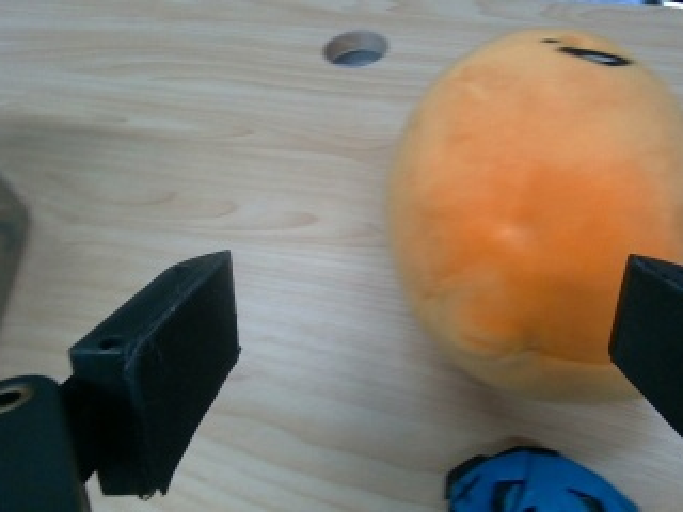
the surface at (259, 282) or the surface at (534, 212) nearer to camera surface at (534, 212)
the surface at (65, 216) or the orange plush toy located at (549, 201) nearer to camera orange plush toy located at (549, 201)
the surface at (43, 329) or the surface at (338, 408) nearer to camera surface at (338, 408)
